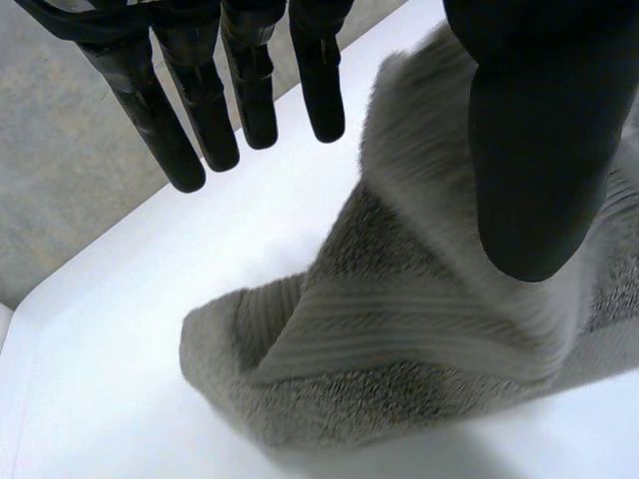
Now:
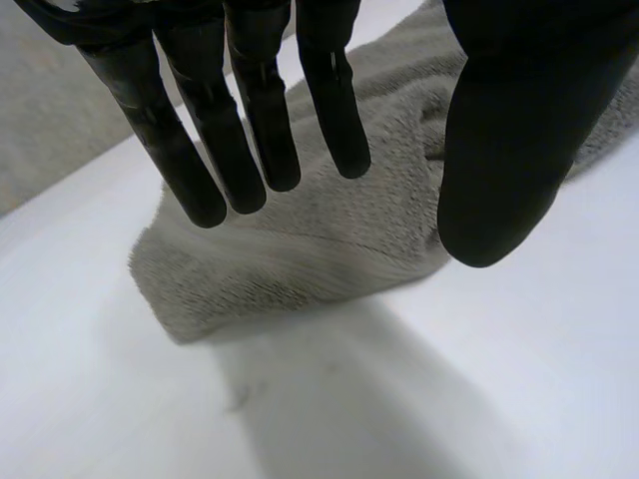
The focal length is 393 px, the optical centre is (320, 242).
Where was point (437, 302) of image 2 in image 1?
[541, 420]
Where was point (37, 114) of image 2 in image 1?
[71, 176]
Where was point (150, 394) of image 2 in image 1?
out of view
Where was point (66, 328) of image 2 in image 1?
[104, 423]
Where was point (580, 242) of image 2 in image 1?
out of view
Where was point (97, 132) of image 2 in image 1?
[129, 187]
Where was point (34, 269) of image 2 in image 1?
[72, 344]
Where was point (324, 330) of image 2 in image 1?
[399, 452]
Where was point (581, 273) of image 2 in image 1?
out of view
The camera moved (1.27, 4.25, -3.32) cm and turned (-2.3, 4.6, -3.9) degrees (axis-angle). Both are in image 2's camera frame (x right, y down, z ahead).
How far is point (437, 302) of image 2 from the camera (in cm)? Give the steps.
Match in image 1: (541, 420)
Lens distortion: small
Corrected for the turn = (541, 420) rotated by (2.3, -4.6, 3.9) degrees = (487, 408)
Parallax in y = 408 - 302 = 106 px
Pixels from centre = 408 - 242 = 166 px
Depth = (focal length * move down - pixels from centre * move ahead) / parallax = (393 * 4.25 - 166 * (-3.32)) / 106 = (1670.25 - (-551.12)) / 106 = 2221.37 / 106 = 21.0 cm
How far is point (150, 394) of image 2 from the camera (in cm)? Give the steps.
Match in image 1: out of view, so can't triangulate
Estimated depth: about 23.4 cm
